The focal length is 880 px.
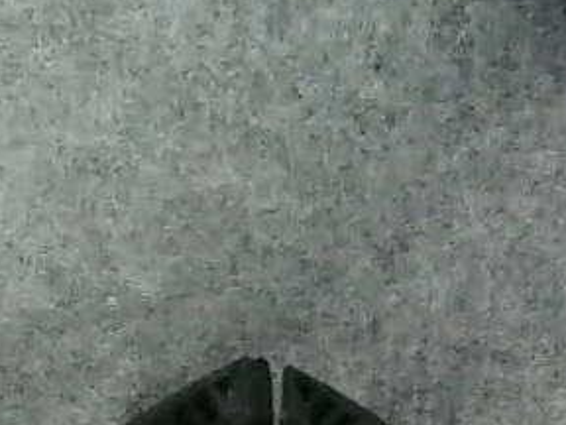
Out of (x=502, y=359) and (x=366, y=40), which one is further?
(x=502, y=359)

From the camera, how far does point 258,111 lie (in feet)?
0.691

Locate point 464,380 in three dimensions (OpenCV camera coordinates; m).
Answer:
(0.048, 0.044, 0.230)

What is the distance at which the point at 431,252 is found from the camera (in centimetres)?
22.0

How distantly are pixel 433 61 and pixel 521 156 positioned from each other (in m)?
0.032

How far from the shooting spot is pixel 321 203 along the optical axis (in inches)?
8.54

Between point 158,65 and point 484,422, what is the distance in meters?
0.124

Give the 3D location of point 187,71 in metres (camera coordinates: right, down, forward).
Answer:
(-0.022, -0.033, 0.208)

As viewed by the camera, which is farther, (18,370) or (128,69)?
(18,370)

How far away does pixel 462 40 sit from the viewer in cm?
20.5

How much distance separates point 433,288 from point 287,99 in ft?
0.198

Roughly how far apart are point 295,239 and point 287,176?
16 millimetres

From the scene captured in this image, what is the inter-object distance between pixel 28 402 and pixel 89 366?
19 millimetres

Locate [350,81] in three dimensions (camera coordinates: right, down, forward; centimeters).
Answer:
(1.6, -3.1, 20.8)

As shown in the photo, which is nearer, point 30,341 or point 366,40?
point 366,40

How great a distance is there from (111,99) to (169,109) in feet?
0.045

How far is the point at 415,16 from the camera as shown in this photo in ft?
0.668

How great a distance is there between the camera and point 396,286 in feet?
0.732

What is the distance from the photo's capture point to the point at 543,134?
211mm

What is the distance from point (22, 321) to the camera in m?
0.227

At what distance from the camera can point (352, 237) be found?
21.9 cm
